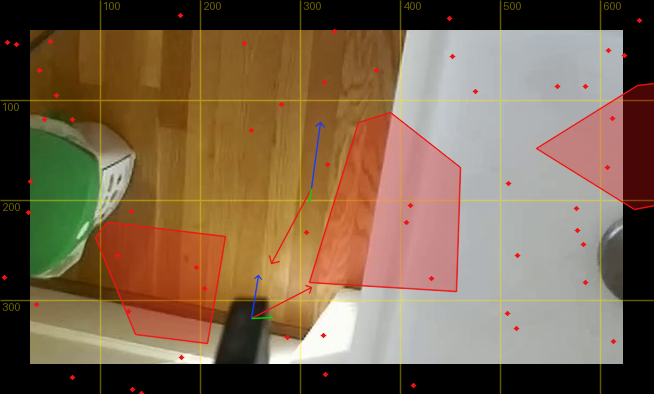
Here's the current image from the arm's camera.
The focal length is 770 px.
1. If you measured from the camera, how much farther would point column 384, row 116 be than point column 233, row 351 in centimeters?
About 123.0 centimeters
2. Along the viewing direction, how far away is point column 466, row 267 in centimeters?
About 39.6 centimeters
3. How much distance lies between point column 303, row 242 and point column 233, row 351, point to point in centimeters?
About 133.4 centimeters
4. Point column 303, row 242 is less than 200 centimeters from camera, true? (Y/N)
Y
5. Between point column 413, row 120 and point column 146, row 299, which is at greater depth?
Point column 146, row 299
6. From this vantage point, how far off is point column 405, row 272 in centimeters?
About 40.5 centimeters
